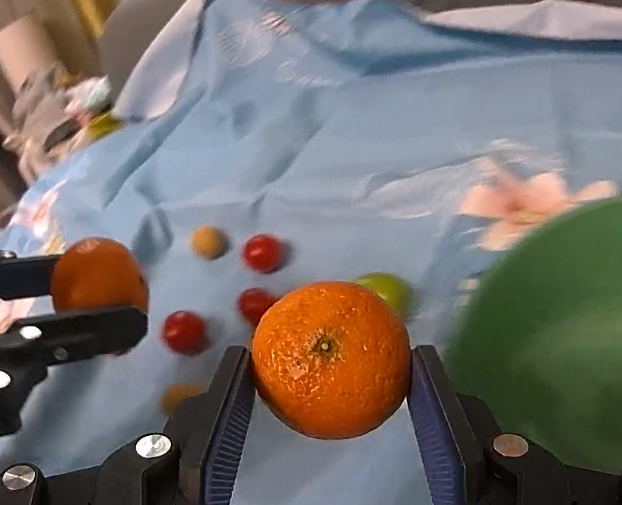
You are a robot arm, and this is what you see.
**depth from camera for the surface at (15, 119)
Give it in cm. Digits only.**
73.8

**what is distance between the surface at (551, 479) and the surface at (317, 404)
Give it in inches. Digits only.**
2.2

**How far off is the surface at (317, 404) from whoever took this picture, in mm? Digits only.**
104

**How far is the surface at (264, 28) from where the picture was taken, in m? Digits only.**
0.578

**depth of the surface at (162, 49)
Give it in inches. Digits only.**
24.8

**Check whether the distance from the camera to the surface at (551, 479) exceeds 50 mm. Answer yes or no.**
yes

